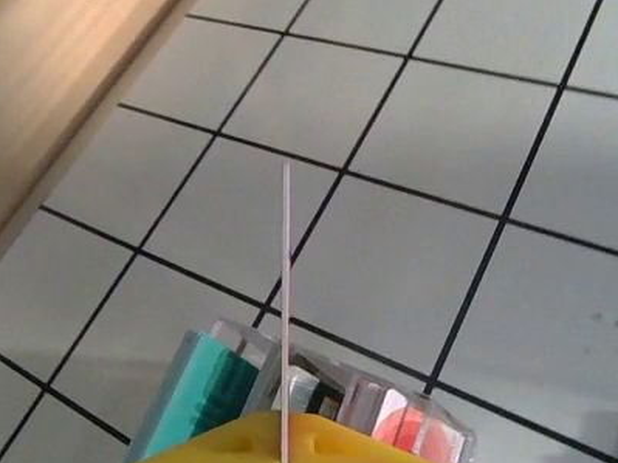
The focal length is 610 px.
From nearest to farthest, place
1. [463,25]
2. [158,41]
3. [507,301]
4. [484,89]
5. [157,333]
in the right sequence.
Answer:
[507,301], [157,333], [484,89], [463,25], [158,41]

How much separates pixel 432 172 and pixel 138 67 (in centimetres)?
25.7

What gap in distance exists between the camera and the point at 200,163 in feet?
1.36

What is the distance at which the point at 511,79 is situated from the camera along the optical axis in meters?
0.39

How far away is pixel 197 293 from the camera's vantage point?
364mm

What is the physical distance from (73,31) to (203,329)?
26.5 centimetres

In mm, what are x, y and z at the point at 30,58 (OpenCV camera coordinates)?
(-203, -127, 431)

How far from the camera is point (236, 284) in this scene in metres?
0.36

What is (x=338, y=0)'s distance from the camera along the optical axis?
18.35 inches

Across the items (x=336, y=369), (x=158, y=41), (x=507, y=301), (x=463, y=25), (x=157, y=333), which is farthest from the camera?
(x=158, y=41)

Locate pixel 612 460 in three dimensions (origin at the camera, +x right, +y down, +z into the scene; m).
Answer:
(0.132, 0.100, 0.275)

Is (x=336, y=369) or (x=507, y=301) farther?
(x=507, y=301)

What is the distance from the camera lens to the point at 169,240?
0.39 m

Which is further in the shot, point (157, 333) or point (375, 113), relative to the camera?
point (375, 113)

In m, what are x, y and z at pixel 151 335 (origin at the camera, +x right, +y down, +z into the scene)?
(-0.094, 0.061, 0.358)

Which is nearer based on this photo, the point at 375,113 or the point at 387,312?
the point at 387,312

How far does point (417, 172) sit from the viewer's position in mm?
372

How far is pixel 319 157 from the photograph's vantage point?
395 millimetres

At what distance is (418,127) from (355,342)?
14.5 centimetres

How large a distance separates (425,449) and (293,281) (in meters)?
0.13

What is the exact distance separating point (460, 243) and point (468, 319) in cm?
4.4

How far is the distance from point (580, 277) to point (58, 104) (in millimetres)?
382

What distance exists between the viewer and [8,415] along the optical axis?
35.2 cm
